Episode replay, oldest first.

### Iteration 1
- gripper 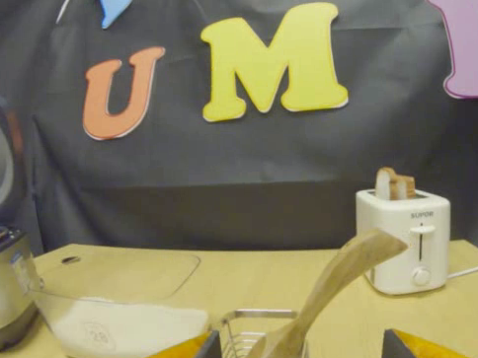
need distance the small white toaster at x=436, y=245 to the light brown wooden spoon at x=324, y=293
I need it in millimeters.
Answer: Approximately 326 mm
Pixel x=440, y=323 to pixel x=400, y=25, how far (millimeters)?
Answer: Approximately 667 mm
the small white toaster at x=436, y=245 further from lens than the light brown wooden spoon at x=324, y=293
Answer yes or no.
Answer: Yes

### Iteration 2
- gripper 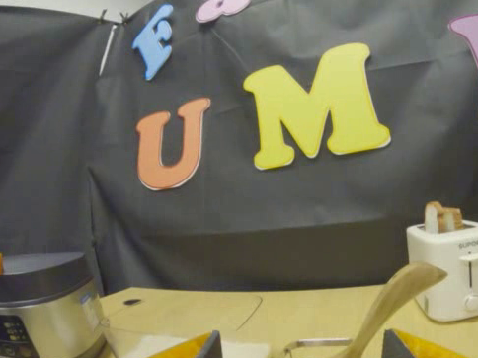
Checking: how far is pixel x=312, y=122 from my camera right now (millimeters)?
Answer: Approximately 759 mm
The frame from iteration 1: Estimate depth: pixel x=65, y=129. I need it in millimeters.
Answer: Approximately 968 mm
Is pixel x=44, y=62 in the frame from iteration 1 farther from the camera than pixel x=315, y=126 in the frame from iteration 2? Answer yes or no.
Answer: Yes
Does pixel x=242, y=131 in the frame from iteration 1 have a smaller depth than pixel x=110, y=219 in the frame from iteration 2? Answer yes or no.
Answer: Yes
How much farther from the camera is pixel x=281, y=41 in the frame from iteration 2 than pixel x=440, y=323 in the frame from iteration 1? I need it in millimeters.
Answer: 526 mm
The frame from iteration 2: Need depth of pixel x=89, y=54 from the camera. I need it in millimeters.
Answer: Approximately 1340 mm
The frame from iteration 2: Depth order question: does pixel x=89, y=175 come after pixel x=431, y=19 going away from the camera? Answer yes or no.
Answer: Yes
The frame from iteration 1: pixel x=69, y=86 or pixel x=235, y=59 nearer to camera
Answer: Pixel x=235, y=59
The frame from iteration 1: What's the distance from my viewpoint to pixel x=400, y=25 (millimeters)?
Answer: Approximately 580 mm
